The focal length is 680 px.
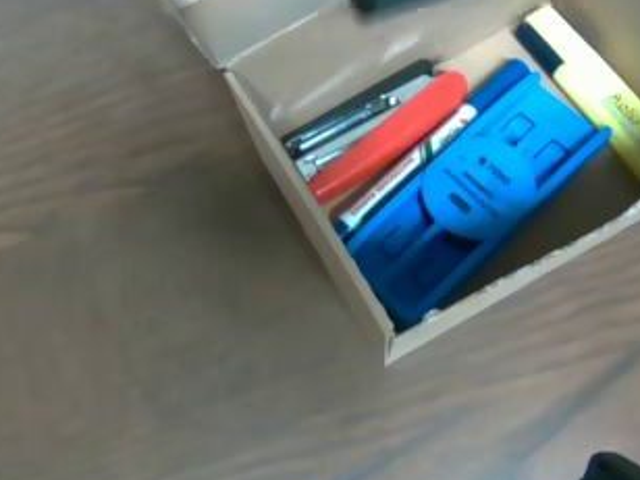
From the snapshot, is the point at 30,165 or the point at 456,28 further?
the point at 30,165

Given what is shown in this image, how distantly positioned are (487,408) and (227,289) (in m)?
0.145

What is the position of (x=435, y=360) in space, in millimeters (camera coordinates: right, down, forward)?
(57, 61, 345)

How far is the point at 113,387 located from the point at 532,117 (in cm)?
26.4

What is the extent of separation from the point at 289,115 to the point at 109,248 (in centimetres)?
12.7

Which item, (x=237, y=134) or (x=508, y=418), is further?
(x=237, y=134)

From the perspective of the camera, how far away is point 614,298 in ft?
1.137

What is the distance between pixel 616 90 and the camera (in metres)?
0.364

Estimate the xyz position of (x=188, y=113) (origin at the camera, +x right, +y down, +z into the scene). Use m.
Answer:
(-0.079, -0.075, 0.398)

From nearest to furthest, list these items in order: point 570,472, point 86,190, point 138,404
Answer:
1. point 570,472
2. point 138,404
3. point 86,190

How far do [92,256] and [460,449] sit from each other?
223 millimetres

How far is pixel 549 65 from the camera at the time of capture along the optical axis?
0.377 m

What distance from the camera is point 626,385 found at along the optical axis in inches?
13.15

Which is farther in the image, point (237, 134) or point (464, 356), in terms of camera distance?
point (237, 134)

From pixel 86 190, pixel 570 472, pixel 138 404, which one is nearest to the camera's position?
pixel 570 472

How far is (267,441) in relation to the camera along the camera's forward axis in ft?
1.115

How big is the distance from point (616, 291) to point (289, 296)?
0.534 ft

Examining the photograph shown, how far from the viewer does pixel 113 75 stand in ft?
1.349

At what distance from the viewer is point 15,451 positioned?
1.146 feet

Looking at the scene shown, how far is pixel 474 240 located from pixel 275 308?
108 millimetres

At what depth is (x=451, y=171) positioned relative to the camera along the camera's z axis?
34.8 cm

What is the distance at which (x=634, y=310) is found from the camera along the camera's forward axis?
344 mm

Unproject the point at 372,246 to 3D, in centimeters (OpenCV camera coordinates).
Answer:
(2.6, 0.3, 35.4)
